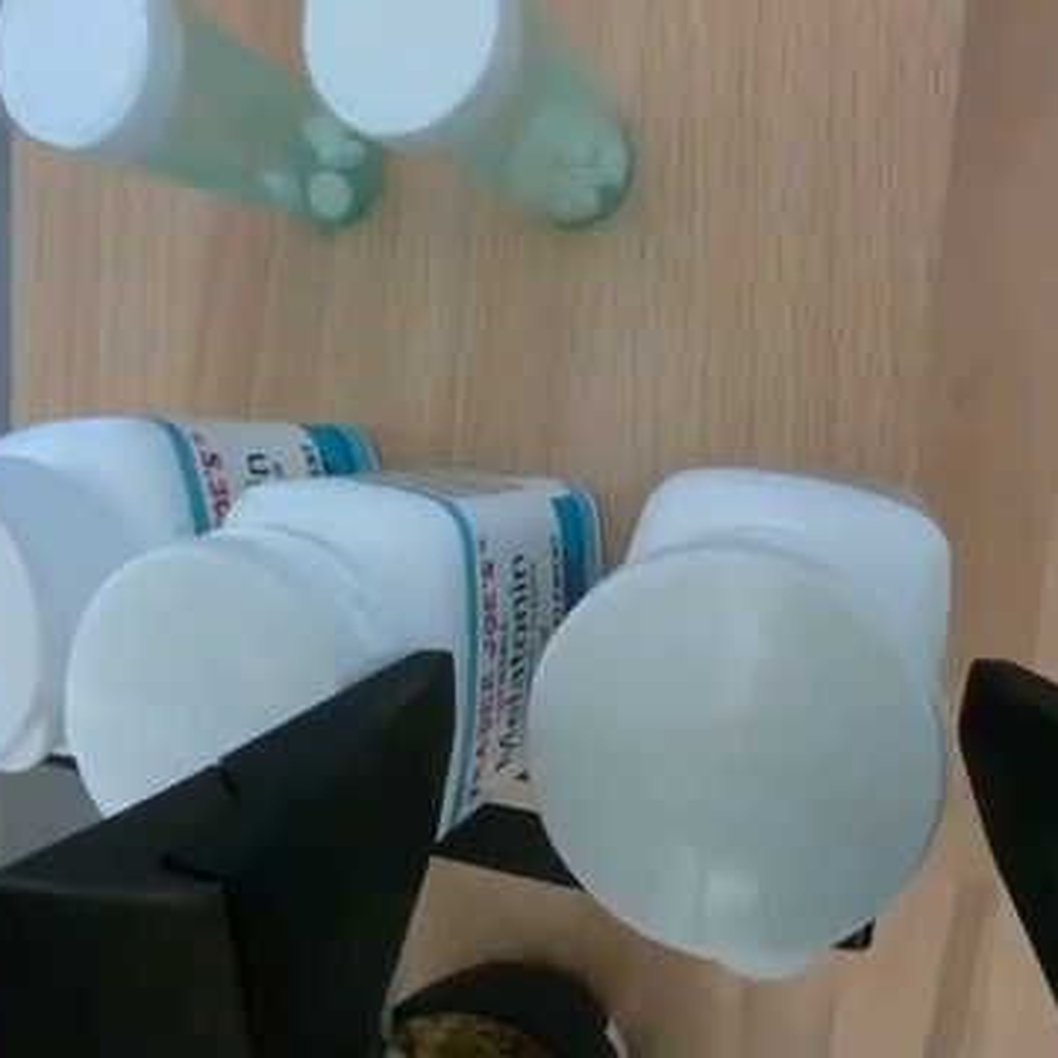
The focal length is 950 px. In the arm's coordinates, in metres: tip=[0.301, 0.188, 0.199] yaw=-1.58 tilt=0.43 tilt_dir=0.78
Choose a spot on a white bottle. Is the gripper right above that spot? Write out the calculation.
White bottle: at (750, 747)
Spot straight below the gripper: (713, 703)
Error right in the picture ≈ 0.008 m
Error up in the picture ≈ 0.001 m
Picture right, in the arm's axes = (cos(yaw), sin(yaw)) = (cos(-1.58), sin(-1.58)) = (-0.009, -1.000)
Picture up, in the arm's axes = (-sin(yaw), cos(yaw)) = (1.000, -0.009)
Move = error right * picture right + error up * picture up = 0.008 * (-0.009, -1.000) + 0.001 * (1.000, -0.009) = (0.001, -0.008) m
New position = tip + move = (0.301, 0.188) + (0.001, -0.008) = (0.302, 0.180) m
Distance to move = sqrt(0.001^2 + (-0.008)^2) = 0.008 m
Lined up (within 0.02 m)? 0.008 < 0.02, so yes
